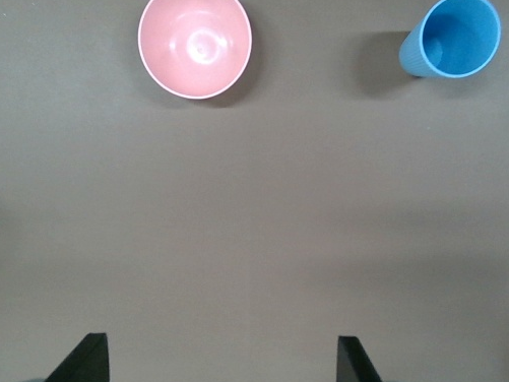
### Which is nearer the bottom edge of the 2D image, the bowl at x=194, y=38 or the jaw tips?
The jaw tips are nearer the bottom of the 2D image than the bowl at x=194, y=38.

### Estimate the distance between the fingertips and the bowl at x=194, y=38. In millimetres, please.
About 439 mm from the bowl at x=194, y=38.

